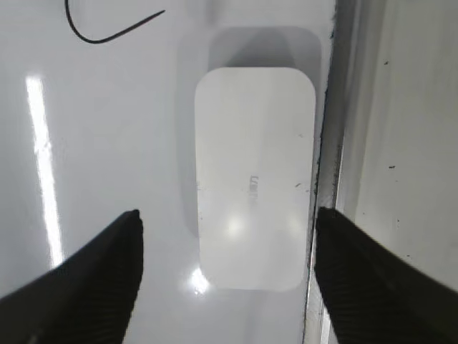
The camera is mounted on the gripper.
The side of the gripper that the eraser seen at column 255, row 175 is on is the right.
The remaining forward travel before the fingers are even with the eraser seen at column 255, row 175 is 70 mm.
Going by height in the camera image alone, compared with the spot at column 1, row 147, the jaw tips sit lower.
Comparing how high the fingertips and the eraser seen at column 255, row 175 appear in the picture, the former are lower.
